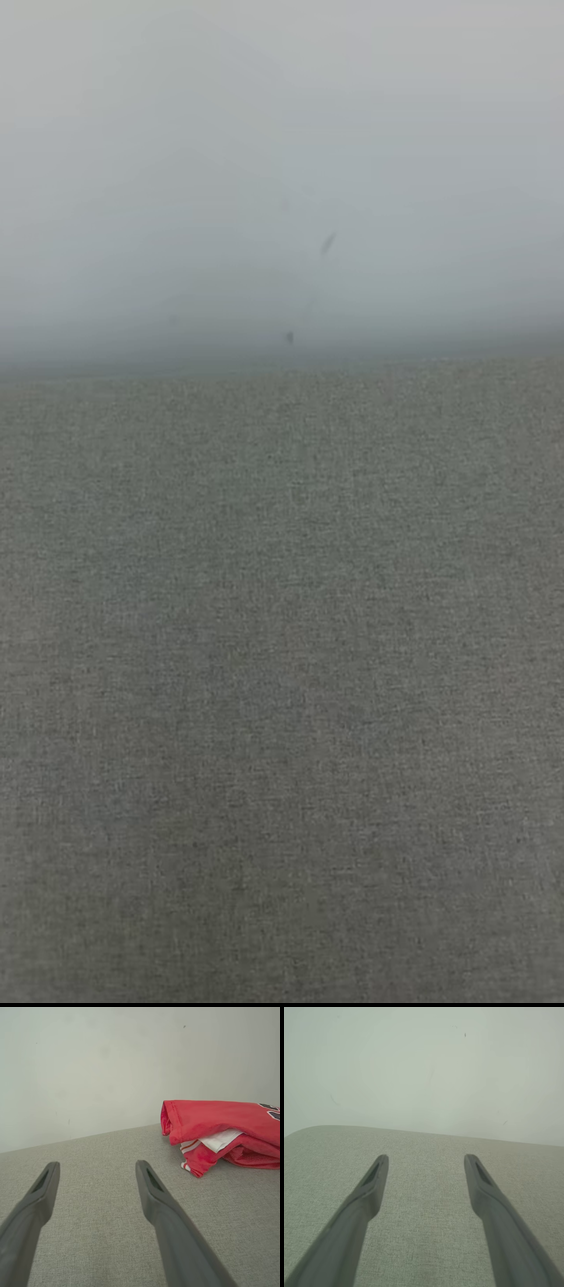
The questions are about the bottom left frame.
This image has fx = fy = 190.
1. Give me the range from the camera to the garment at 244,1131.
0.281 m, roughly.
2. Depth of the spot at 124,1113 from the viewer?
Somewhere near 0.652 m.
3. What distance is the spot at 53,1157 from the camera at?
Maybe 0.384 m.
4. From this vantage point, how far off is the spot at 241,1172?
The spot at 241,1172 sits about 0.300 m away.
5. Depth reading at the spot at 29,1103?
Depth: 0.584 m.
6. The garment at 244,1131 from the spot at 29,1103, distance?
Somewhere around 0.594 m.
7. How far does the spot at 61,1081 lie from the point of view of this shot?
Approximately 0.576 m.
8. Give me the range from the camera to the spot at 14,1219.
The camera is 0.062 m from the spot at 14,1219.
